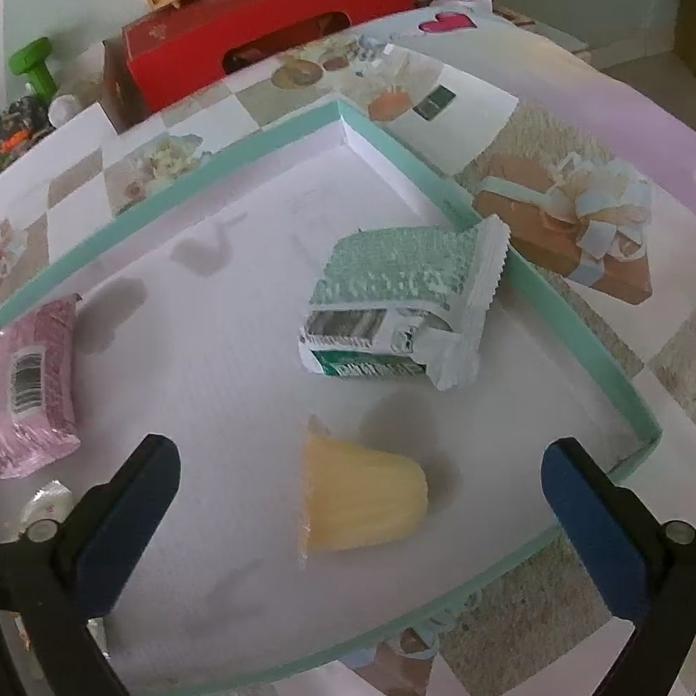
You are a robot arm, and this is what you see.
Suppose an object were set at the exact midpoint of the green packet seen at [403, 298] and the pink packet seen at [31, 400]. Would it show up right of the green packet seen at [403, 298] in the image?
(a) yes (b) no
Answer: b
If you listed the objects in the order a Hebrew reader scans a line, which comes last, the green packet seen at [403, 298] or the pink packet seen at [31, 400]?
(a) the pink packet (b) the green packet
Answer: a
